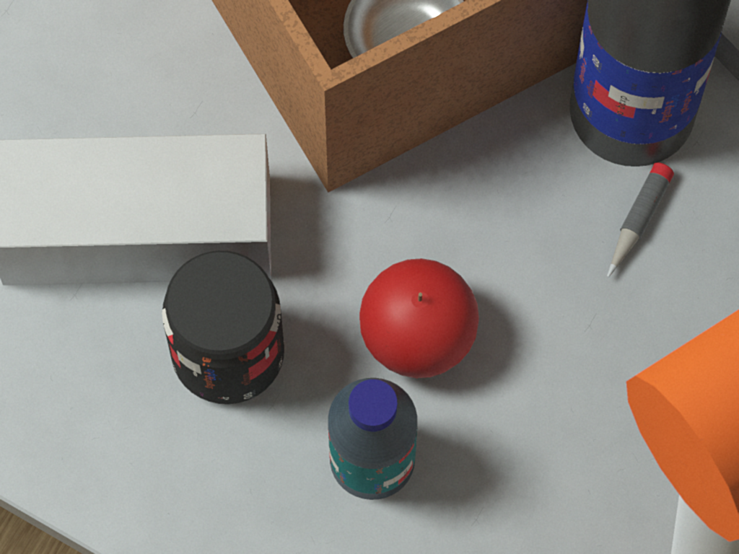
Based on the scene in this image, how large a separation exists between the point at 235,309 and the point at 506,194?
0.240 metres

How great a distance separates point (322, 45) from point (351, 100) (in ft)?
0.549

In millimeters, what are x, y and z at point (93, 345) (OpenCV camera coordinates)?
(-186, 46, 1743)

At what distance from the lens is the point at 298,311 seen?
5.746 feet

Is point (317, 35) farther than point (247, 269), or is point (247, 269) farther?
point (317, 35)

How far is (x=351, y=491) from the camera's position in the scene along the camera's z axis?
1701 millimetres

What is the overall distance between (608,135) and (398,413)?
0.879 feet

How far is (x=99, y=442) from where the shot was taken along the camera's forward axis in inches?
67.69

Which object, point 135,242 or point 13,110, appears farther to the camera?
point 13,110

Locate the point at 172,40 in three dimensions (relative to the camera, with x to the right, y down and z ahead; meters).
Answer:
(-0.138, -0.167, 1.821)

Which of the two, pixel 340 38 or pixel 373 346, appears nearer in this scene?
pixel 373 346

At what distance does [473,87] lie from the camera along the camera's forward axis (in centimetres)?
175.2

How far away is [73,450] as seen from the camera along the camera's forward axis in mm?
1717

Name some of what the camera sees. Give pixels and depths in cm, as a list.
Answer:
- box (130, 205): 169.8 cm
- bottle (372, 438): 161.2 cm

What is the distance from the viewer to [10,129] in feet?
5.896

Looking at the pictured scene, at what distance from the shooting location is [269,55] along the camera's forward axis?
1.732m

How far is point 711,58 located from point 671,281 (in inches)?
6.68

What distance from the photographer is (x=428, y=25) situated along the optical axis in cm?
163.7
